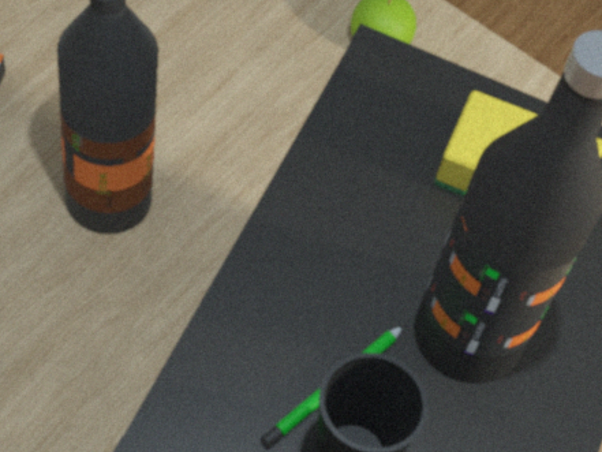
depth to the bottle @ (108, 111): 119 cm
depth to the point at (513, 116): 100 cm
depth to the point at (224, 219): 138 cm
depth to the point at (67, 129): 124 cm
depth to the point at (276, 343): 92 cm
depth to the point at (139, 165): 128 cm
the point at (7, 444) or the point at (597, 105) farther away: The point at (7, 444)
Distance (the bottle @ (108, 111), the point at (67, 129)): 7 cm
